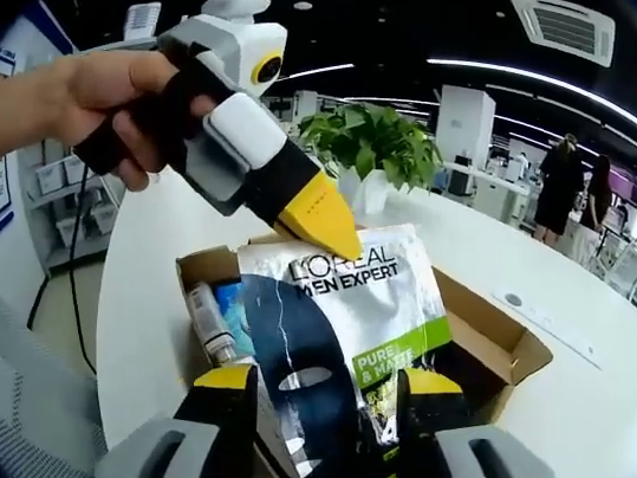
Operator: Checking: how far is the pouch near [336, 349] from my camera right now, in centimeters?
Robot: 10.4 centimetres.
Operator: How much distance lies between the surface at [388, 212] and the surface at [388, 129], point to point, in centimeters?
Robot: 25.0 centimetres.
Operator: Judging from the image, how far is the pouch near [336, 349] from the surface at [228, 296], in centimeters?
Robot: 20.1 centimetres.
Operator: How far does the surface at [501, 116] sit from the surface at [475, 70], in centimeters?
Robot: 211.1 centimetres.
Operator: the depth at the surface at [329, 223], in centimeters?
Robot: 11.3 centimetres.
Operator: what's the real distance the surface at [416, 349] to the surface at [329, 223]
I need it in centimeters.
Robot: 8.3 centimetres.
